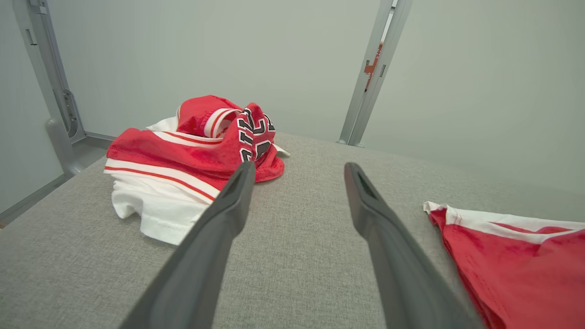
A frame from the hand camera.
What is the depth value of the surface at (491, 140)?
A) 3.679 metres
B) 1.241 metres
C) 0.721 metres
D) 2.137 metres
C
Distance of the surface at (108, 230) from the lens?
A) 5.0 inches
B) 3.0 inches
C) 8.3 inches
C
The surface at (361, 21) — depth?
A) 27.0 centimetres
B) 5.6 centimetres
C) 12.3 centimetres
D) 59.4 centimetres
D
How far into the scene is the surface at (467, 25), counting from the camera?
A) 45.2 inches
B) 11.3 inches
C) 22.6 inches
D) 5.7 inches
C
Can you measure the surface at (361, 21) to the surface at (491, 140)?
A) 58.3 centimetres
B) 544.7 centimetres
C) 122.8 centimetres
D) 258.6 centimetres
A
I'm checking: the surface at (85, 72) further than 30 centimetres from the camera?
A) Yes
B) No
A
